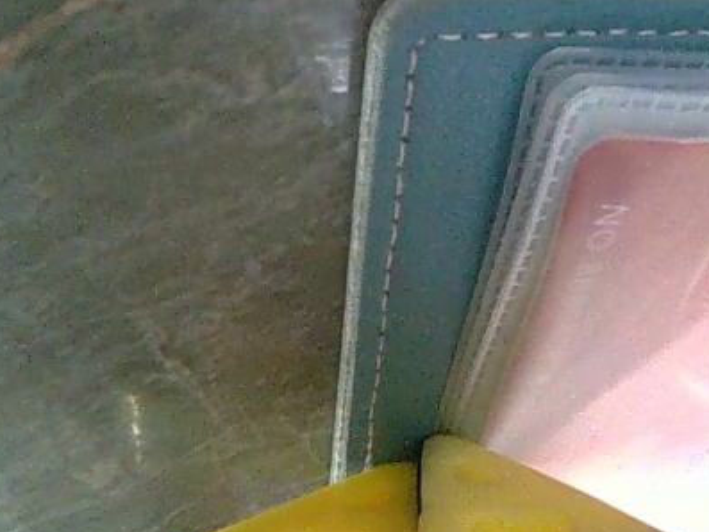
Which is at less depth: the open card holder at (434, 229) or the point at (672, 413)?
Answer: the open card holder at (434, 229)
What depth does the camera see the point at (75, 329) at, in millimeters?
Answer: 62 mm
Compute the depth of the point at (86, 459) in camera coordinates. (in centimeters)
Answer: 7.4 cm
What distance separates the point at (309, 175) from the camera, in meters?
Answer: 0.061 m
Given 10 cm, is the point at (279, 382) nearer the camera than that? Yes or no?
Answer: yes
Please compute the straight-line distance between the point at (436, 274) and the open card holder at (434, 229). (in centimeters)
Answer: 0.6 cm
